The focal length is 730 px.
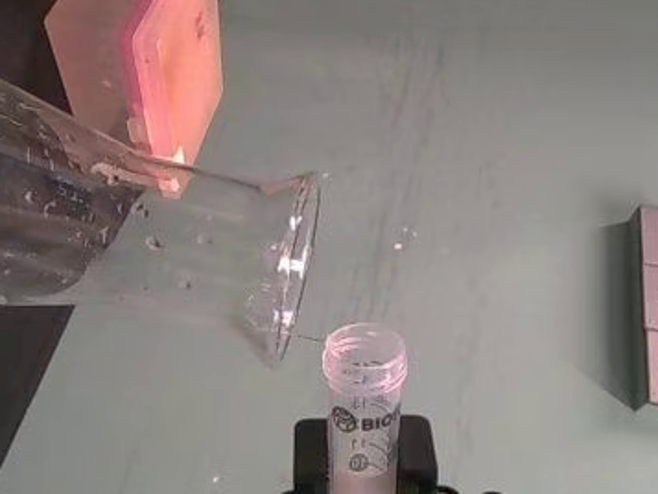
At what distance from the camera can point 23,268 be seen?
150 millimetres

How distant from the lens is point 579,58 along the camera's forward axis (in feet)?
3.405

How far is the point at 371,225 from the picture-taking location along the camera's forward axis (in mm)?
879

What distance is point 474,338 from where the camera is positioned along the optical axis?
2.693 ft

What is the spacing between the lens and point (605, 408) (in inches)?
31.22

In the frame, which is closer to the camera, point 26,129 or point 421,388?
point 26,129

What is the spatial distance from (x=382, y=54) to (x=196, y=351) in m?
0.493

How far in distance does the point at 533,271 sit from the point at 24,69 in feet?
2.228

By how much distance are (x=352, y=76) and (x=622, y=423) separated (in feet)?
1.789

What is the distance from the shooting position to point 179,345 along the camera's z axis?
0.795 metres

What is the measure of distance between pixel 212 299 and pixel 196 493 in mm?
630

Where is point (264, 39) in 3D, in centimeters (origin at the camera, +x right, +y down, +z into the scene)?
(-9.2, -29.5, 101.2)

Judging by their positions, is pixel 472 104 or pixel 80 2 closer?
pixel 80 2

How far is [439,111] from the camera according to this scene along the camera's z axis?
0.970 meters

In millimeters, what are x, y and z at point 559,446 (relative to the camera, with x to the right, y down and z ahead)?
(239, 206, 769)

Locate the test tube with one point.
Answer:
(362, 432)

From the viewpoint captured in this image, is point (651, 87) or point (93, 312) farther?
point (651, 87)

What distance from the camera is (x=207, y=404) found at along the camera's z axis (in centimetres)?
76.7

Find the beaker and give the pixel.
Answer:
(19,220)
